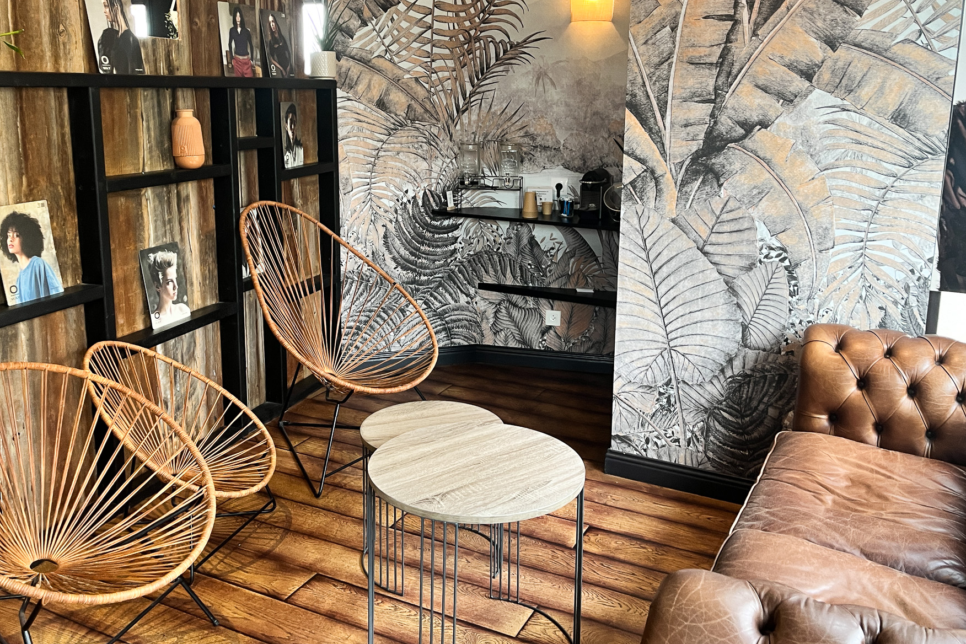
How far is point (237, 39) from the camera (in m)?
3.600
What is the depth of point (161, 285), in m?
3.234
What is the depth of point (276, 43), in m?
3.854
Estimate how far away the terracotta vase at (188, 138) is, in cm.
321.3
